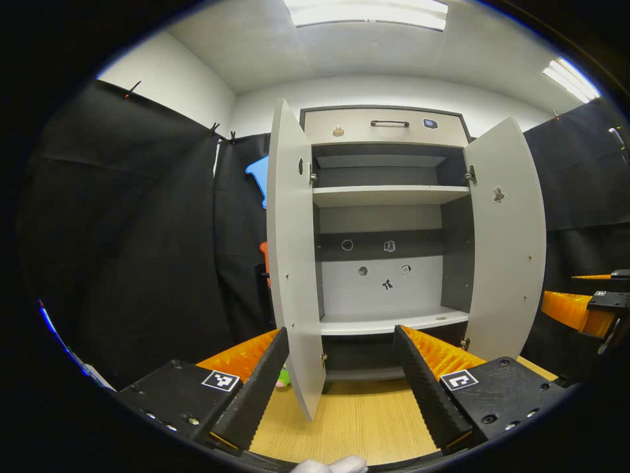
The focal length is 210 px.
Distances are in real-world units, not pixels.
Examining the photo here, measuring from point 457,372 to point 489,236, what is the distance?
0.463 m

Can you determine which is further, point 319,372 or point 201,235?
point 201,235

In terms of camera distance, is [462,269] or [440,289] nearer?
[462,269]

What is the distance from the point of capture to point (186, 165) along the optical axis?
2.601 ft

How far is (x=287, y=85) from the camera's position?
1.349 metres

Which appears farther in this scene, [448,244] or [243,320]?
[243,320]

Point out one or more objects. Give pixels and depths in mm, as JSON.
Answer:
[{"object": "shoe cabinet", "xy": [387, 230], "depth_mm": 715}]

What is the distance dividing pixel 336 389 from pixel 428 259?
639 millimetres

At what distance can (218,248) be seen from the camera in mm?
927

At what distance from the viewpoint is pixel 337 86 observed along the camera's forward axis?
50.05 inches

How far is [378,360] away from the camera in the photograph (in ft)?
1.894

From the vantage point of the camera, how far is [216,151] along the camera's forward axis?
962mm

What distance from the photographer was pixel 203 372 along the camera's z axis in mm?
70

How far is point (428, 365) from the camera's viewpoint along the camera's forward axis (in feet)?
0.259

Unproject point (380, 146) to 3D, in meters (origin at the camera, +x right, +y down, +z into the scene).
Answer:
(0.167, -0.274, 0.491)

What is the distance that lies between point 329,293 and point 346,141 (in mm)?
578

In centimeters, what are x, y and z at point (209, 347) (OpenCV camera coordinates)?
(-51.4, 56.8, 76.3)

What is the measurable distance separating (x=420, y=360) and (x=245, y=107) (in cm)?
196.8
